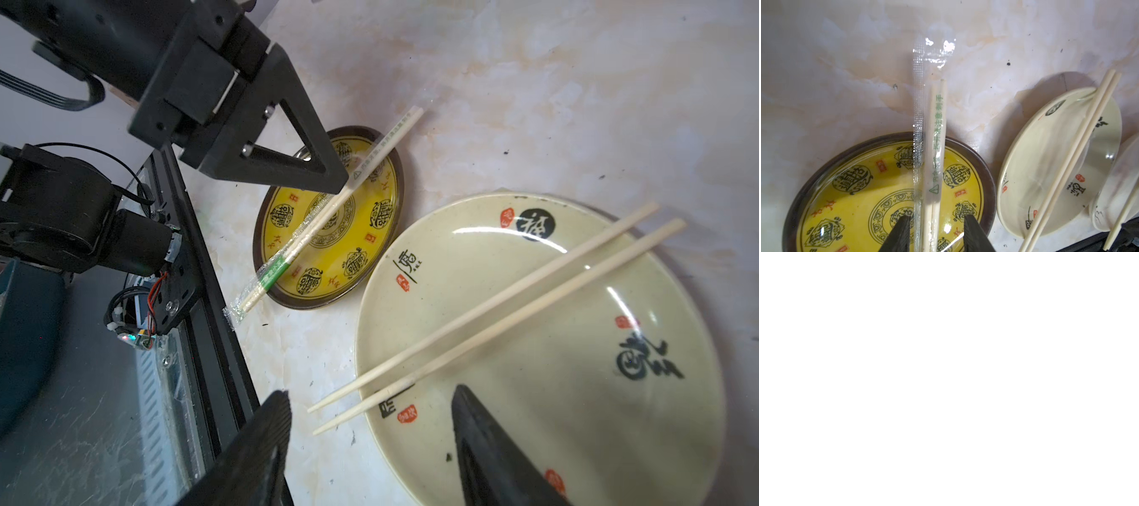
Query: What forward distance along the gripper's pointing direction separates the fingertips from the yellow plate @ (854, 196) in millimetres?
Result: Close to 17mm.
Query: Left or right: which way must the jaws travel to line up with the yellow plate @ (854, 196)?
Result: Should be left.
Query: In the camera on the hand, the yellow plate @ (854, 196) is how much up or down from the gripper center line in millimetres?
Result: About 4mm up.
